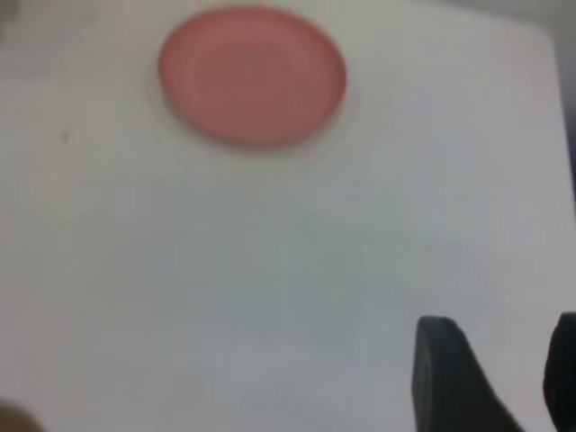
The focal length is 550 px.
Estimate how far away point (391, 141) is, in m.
0.586
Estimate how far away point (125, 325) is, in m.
0.453
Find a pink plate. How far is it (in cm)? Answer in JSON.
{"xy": [253, 76], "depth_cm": 61.3}
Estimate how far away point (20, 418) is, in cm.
40.8
